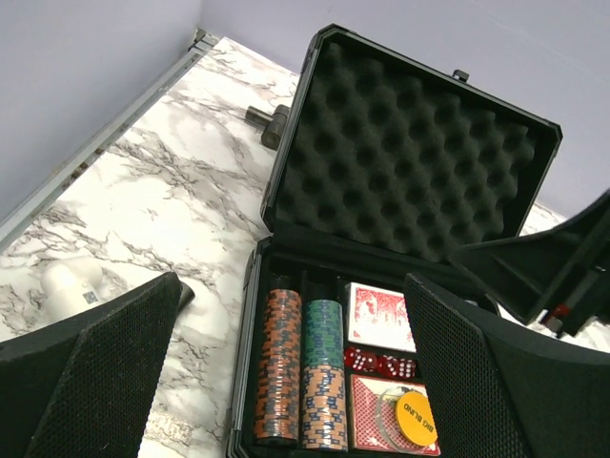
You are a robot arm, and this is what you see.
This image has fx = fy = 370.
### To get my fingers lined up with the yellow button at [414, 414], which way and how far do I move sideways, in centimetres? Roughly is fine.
Right: 11 centimetres

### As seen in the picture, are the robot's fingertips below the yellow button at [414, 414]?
No

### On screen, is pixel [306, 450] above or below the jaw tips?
Below

